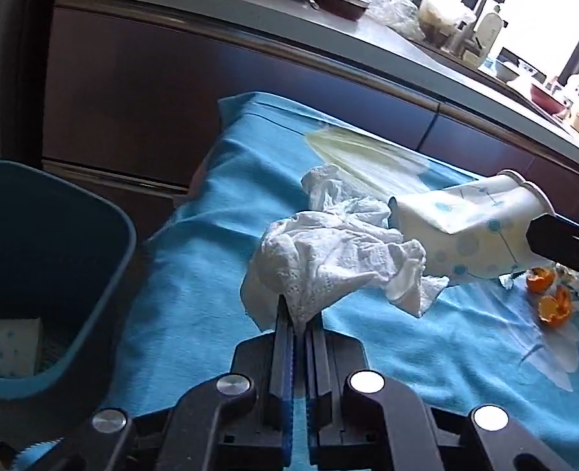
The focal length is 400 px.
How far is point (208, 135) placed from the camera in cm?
67.8

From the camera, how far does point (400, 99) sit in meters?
0.69

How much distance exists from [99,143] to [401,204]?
63.5cm

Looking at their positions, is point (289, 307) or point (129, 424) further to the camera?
point (289, 307)

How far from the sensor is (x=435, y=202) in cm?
18.3

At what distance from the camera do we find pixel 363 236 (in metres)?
0.14

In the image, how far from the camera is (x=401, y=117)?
2.336ft

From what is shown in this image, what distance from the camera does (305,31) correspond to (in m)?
0.58

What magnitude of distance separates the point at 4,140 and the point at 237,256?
553 millimetres

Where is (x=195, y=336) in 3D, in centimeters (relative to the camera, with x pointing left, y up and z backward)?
(4.8, -5.3, -19.9)

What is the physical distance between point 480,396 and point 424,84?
23.63 inches

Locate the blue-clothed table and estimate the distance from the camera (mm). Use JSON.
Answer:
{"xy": [453, 369], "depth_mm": 246}

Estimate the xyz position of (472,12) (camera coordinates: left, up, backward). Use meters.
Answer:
(-0.567, 0.677, -1.001)

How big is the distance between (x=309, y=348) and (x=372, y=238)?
5.1 centimetres

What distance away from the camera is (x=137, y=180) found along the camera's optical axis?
717 mm

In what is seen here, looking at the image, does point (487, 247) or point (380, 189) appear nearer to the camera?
point (487, 247)

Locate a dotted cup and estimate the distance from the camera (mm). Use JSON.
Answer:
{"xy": [5, 346], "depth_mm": 315}

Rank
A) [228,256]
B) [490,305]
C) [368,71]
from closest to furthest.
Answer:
[228,256], [490,305], [368,71]

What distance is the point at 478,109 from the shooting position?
726 mm

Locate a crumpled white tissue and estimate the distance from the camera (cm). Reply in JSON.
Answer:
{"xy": [330, 258], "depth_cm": 12.2}
